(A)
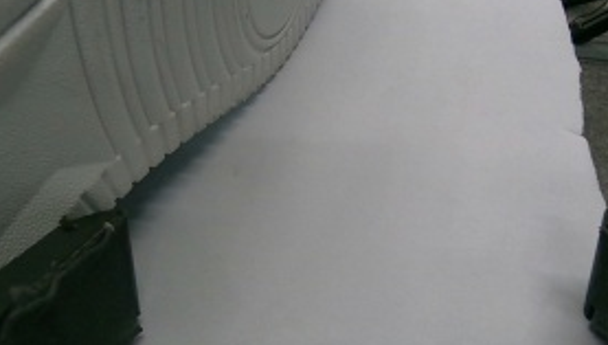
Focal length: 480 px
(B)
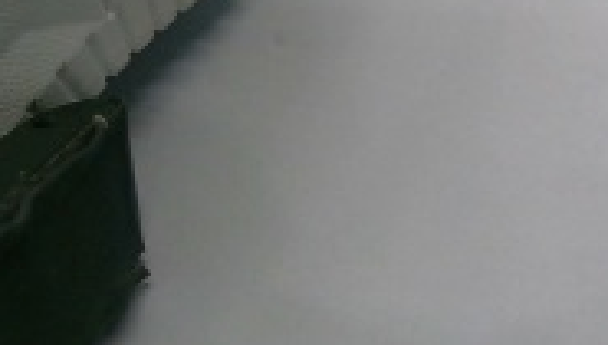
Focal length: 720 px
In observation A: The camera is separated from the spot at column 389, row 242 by 0.111 m.
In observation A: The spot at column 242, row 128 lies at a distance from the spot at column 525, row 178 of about 0.077 m.
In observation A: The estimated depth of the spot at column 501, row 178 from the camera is 0.122 m.
